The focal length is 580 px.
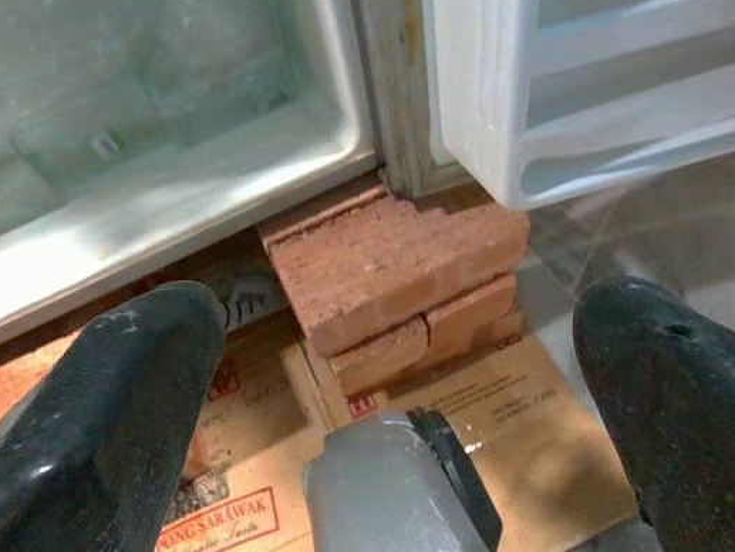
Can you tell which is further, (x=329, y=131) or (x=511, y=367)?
(x=511, y=367)

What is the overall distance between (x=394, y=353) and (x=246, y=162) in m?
0.21

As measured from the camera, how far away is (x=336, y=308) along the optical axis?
45.4 cm

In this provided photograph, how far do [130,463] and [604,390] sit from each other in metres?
0.07

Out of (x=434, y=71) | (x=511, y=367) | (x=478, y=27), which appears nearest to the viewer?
(x=478, y=27)

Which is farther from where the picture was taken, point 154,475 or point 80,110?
point 80,110

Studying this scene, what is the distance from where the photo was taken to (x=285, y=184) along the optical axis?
463 millimetres

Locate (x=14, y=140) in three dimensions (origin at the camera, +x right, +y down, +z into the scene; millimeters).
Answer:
(-266, -102, 431)

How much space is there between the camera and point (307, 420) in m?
0.60

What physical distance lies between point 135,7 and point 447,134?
235mm

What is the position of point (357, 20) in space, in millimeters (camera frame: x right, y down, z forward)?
(-6, -157, 354)

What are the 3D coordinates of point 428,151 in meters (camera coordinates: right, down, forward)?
(0.044, -0.090, 0.416)

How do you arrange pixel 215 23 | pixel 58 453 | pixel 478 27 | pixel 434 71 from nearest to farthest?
pixel 58 453, pixel 478 27, pixel 434 71, pixel 215 23

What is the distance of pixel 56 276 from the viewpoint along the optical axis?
444 mm

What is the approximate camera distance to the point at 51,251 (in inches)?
17.98

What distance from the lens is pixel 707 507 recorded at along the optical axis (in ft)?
0.22

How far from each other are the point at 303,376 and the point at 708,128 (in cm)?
44.4

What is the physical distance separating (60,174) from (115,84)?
91mm

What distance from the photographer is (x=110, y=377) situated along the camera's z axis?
6.5 cm

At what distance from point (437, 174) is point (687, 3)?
19.3 centimetres

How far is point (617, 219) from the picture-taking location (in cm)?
70.0

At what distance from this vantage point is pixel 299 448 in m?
0.59

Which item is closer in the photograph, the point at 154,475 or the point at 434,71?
the point at 154,475
